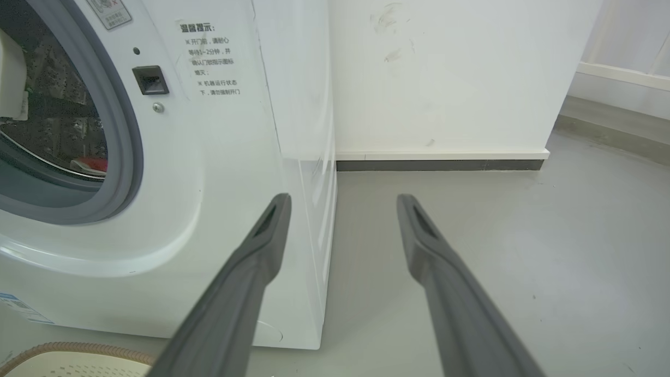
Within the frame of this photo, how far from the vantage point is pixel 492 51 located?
0.680 meters

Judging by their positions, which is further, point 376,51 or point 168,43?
point 376,51

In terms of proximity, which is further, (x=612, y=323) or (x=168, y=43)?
(x=612, y=323)

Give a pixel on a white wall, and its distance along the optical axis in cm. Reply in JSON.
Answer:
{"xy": [438, 75], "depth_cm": 73.1}

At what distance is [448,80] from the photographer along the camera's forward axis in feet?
2.412

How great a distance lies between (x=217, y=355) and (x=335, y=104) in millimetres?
814

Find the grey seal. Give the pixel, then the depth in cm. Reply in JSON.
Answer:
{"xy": [125, 155], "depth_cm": 25.7}

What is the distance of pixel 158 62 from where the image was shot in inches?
8.00

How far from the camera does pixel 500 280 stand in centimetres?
57.8

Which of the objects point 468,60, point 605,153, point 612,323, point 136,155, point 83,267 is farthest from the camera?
point 605,153

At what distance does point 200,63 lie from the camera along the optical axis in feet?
0.598

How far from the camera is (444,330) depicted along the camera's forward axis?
6.7 centimetres

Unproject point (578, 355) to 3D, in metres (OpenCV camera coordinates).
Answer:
(0.432, 0.297, 0.447)

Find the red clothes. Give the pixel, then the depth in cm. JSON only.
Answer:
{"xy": [93, 165], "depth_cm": 41.5}

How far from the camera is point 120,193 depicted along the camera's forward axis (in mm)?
287

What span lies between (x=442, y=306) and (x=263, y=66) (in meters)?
0.182

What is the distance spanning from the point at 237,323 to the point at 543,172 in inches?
42.69

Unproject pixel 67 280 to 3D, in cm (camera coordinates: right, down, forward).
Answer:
(-39.3, 13.5, 38.1)

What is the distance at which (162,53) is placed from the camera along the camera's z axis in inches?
7.82

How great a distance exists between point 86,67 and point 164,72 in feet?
0.213
